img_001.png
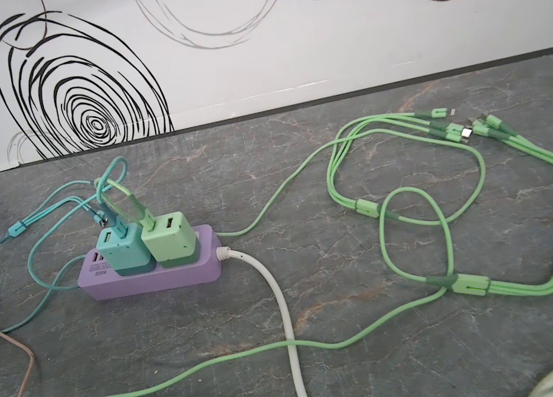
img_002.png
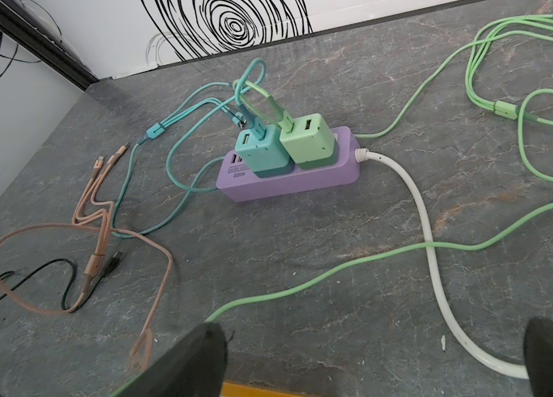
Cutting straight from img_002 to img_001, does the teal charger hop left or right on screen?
left
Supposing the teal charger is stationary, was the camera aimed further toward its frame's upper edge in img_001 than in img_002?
yes
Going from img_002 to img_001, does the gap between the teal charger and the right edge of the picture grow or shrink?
grow
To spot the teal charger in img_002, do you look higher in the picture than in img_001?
yes
